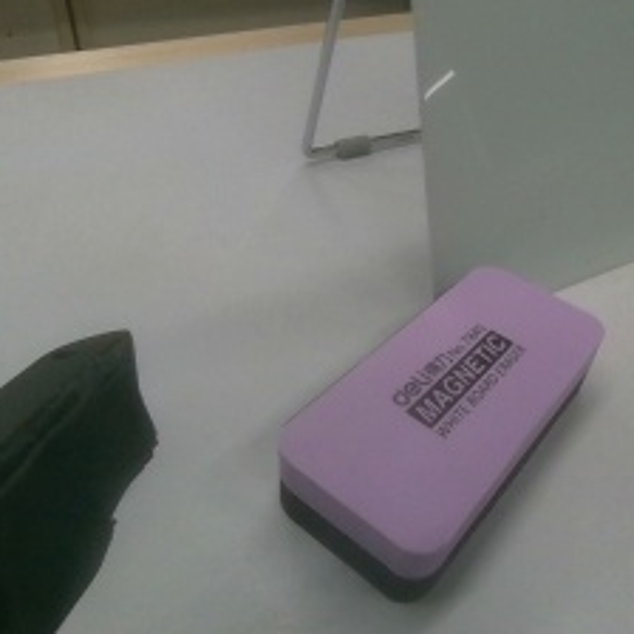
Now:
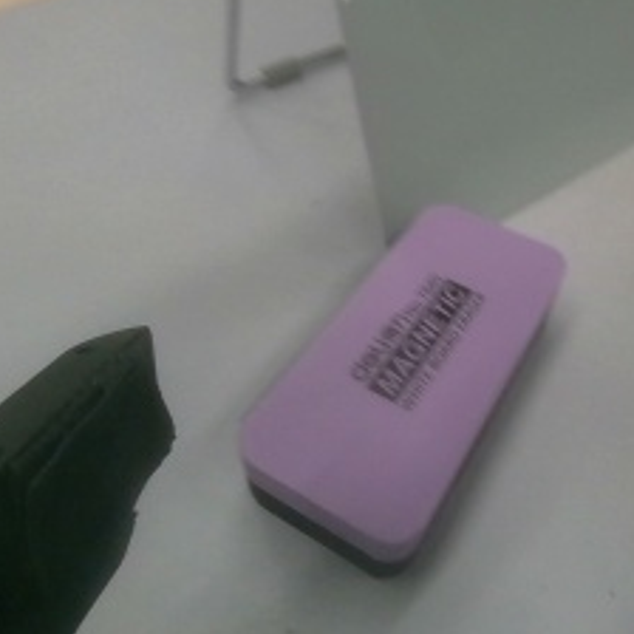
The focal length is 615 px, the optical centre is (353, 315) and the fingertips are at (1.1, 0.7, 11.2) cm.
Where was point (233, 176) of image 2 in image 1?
[298, 227]
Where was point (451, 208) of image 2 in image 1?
[498, 270]
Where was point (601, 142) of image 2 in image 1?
out of view
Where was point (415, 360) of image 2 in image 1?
[454, 394]
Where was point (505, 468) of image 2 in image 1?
[531, 516]
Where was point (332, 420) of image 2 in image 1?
[369, 435]
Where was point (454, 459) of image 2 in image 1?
[483, 488]
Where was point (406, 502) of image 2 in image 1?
[433, 517]
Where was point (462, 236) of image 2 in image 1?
[508, 295]
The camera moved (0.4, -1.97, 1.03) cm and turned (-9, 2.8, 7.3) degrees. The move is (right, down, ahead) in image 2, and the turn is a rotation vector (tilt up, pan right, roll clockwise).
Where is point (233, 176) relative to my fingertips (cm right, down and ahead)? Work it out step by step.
Same point in image 1: (298, 227)
Lens distortion: small
Without the rotation = (298, 227) rotated by (9, -2.8, -7.3) degrees = (248, 135)
Parallax in y = 135 - 176 = -41 px
Pixels from centre = 135 - 315 = -180 px
Depth = (focal length * move down - pixels from centre * move ahead) / parallax = (615 * (-1.97) - (-180) * 1.03) / (-41) = (-1211.55 - (-185.4)) / (-41) = -1026.15 / (-41) = 25.0 cm
Right of the camera = (x - centre x) * depth / focal length = (233 - 353) * 25.0 / 615 = -4.9 cm
Down from the camera = (y - centre y) * depth / focal length = (176 - 315) * 25.0 / 615 = -5.7 cm
Offset = (right, down, depth) - fingertips = (-4.9, -5.7, 25.0) - (1.1, 0.7, 11.2) = (-6.0, -6.4, 13.8) cm
Between the fingers? no
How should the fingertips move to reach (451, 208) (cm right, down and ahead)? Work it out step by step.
Same point in image 1: (498, 270)
Lens distortion: small
Without the rotation = (498, 270) rotated by (9, -2.8, -7.3) degrees = (457, 155)
Parallax in y = 155 - 208 = -53 px
Pixels from centre = 155 - 315 = -160 px
Depth = (focal length * move down - pixels from centre * move ahead) / parallax = (615 * (-1.97) - (-160) * 1.03) / (-53) = (-1211.55 - (-164.8)) / (-53) = -1046.75 / (-53) = 19.8 cm
Right of the camera = (x - centre x) * depth / focal length = (451 - 353) * 19.8 / 615 = 3.2 cm
Down from the camera = (y - centre y) * depth / focal length = (208 - 315) * 19.8 / 615 = -3.4 cm
Offset = (right, down, depth) - fingertips = (3.2, -3.4, 19.8) - (1.1, 0.7, 11.2) = (2.1, -4.1, 8.6) cm
Between the fingers? no
